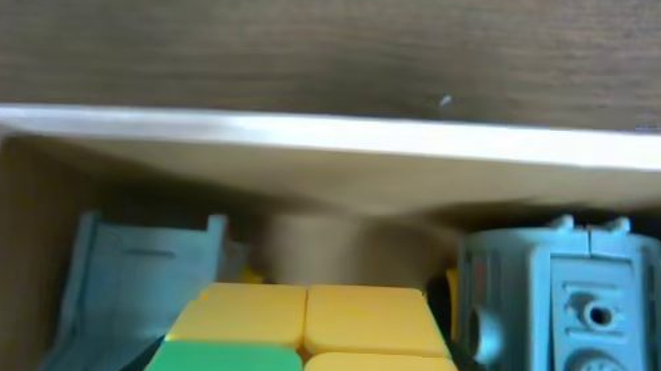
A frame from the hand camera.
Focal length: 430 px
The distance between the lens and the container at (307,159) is 10.3 centimeters.
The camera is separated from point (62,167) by 12.1 centimeters.
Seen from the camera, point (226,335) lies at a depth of 7.6 centimeters.
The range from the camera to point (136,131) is 9.7 centimeters.
